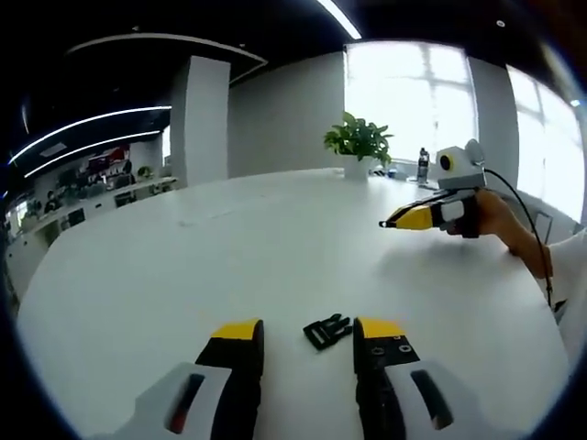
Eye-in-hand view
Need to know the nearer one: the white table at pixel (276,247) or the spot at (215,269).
the spot at (215,269)
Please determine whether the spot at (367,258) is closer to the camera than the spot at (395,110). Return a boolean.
true
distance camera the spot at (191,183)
Approximately 237.0cm.
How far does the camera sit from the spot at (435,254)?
The spot at (435,254) sits about 21.6cm away.
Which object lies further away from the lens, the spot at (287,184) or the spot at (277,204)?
The spot at (287,184) is further.
